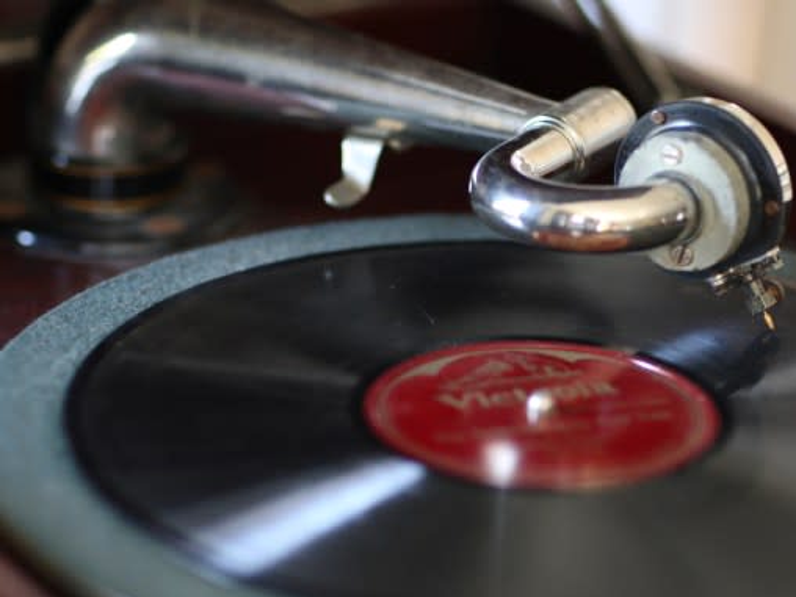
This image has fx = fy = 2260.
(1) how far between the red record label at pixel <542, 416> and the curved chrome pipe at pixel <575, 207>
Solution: About 52 millimeters
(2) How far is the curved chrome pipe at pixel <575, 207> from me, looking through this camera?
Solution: About 556 millimeters
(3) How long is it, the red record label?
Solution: About 88 millimeters
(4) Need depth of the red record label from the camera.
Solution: About 556 millimeters
